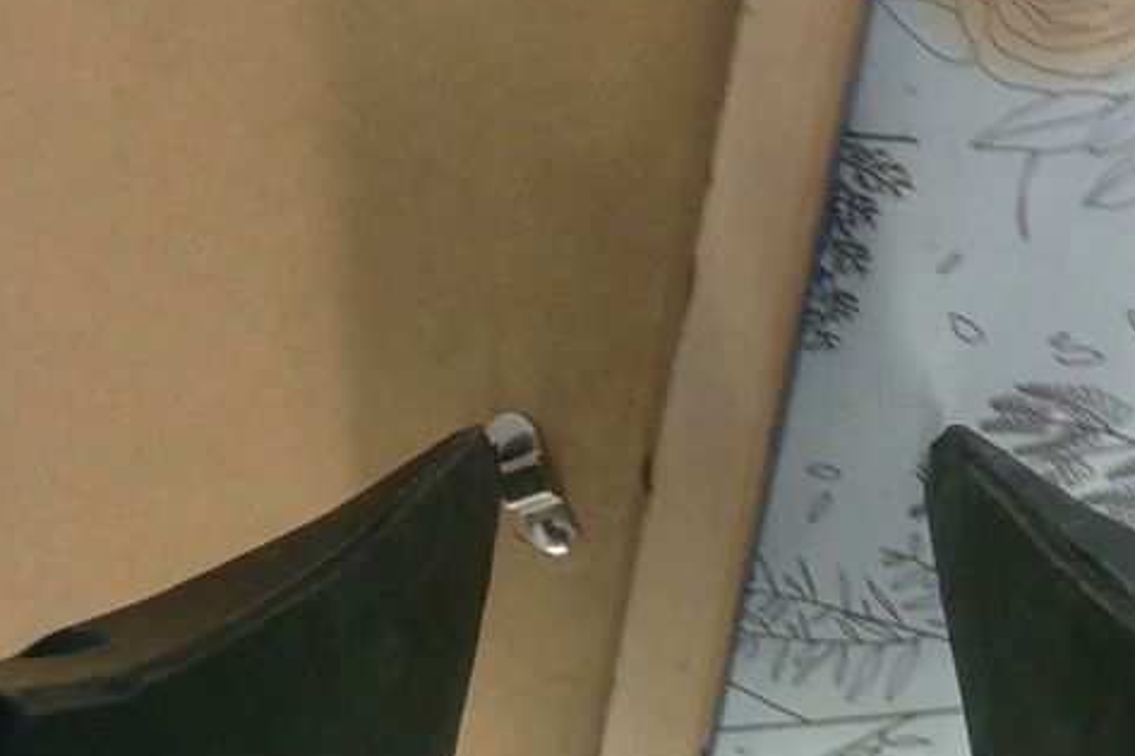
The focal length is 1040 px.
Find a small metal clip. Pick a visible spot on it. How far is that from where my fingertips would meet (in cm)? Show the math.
Where the fingertips would meet: at (709, 452), depth: about 14.9 cm
Small metal clip: at (529, 490), depth: about 16.2 cm
Forward = object depth - fingertip depth = 16.2 - 14.9 = 1.3 cm
Right of the fingertips: about -2.8 cm
Down from the fingertips: about 0.8 cm
Straight-line distance = sqrt(forward^2 + right^2 + down^2) = sqrt(1.3^2 + (-2.8)^2 + 0.8^2) = 3.2 cm
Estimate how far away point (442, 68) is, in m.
0.157
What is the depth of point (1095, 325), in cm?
14.6
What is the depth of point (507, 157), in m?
0.157
